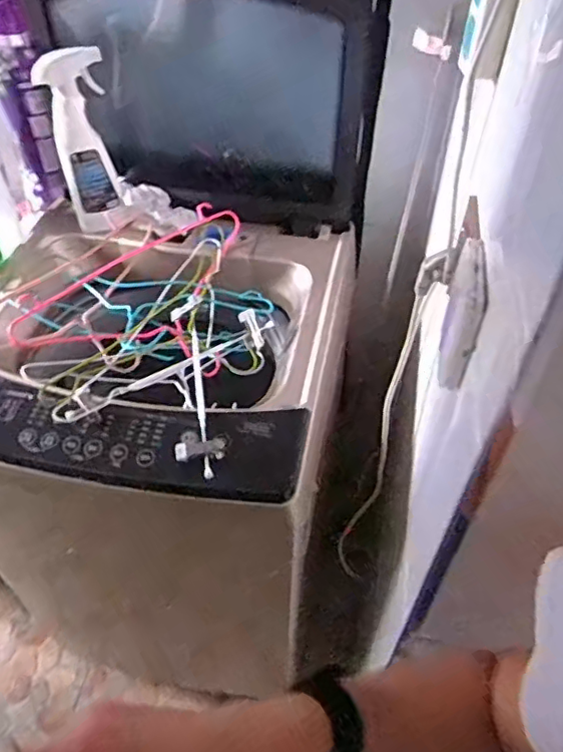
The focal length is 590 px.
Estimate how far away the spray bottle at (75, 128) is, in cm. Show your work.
Opposite edges: (61, 48), (97, 234)
Physical size ~ 28.5 cm
Size in pixels = sqrt((97 - 61)**2 + (234 - 48)**2) = 189 px
Depth = focal length * physical size / size in pixels = 590 * 28.5 / 189 = 89.0 cm
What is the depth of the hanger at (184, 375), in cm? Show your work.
Opposite edges: (77, 324), (271, 382)
Physical size ~ 26.4 cm
Size in pixels = sqrt((271 - 77)**2 + (382 - 324)**2) = 202 px
Depth = focal length * physical size / size in pixels = 590 * 26.4 / 202 = 77.1 cm
